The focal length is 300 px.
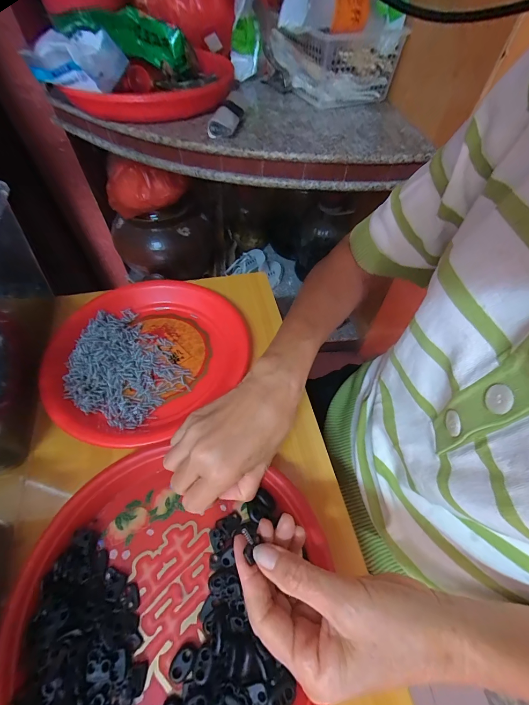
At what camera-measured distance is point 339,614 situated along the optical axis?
0.17 meters

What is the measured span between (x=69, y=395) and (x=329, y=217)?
79.8cm

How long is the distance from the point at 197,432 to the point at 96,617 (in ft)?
0.53

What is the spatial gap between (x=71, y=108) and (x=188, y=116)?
9.76 inches

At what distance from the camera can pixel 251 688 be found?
0.687ft

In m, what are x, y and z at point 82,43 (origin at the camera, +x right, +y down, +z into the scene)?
(-0.281, -0.479, 0.469)

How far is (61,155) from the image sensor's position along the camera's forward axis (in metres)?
0.74

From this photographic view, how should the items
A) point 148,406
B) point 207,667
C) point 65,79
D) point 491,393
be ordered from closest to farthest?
point 491,393, point 207,667, point 148,406, point 65,79

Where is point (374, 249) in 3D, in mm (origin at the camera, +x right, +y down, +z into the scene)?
(119, -112, 329)

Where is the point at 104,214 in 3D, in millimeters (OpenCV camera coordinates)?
(-459, -397, 869)

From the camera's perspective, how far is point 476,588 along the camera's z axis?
0.26 m

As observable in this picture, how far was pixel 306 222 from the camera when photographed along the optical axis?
99.4cm

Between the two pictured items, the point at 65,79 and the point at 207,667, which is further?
the point at 65,79

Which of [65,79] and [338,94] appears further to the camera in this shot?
[338,94]

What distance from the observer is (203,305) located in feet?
1.38

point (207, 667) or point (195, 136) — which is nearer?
point (207, 667)

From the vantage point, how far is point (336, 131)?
0.59 meters

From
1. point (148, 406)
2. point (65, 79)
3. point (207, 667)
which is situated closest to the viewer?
point (207, 667)

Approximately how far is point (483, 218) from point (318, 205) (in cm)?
85.3

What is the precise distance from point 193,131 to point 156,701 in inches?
29.94

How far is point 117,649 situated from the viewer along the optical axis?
225 mm

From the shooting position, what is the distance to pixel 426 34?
0.53 m

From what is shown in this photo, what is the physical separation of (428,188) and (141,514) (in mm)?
386
